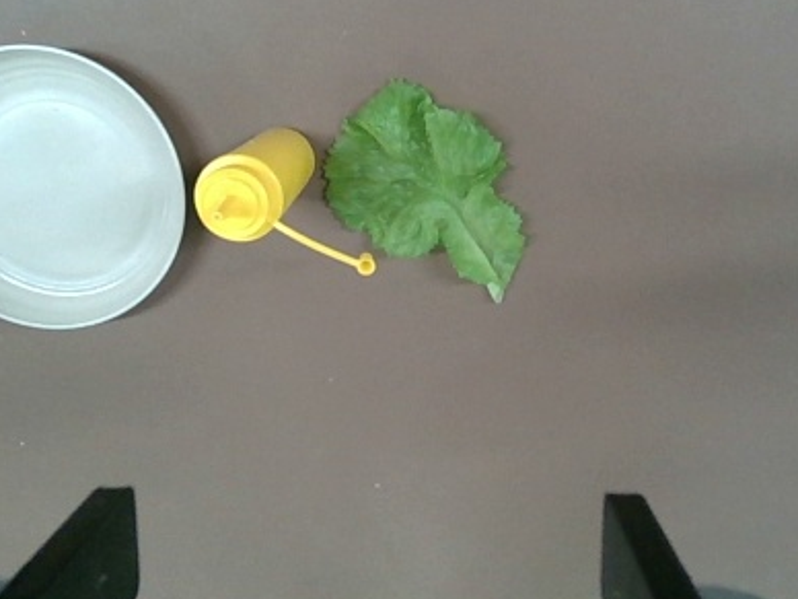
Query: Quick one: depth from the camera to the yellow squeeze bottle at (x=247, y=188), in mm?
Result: 411 millimeters
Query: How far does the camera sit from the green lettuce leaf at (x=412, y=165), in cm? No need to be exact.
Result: 55 centimeters
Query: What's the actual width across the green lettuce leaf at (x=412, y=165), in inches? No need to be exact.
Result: 6 inches
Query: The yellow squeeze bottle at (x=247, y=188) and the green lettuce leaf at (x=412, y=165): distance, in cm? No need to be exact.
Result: 16 centimeters
